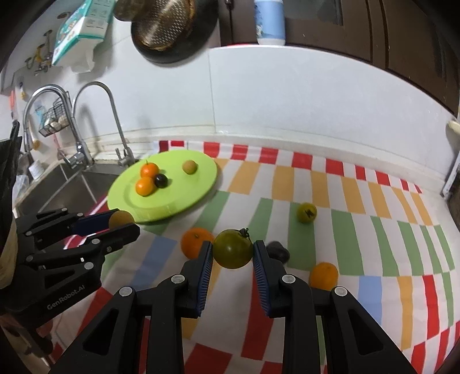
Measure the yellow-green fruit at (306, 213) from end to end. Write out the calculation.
Real size ≈ 2.9 cm
Edges: (305, 223), (308, 202)
Size in pixels = √((308 − 305)² + (223 − 202)²) = 21 px
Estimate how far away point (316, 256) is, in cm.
19.4
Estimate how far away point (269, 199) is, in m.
0.279
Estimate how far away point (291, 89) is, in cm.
29.1
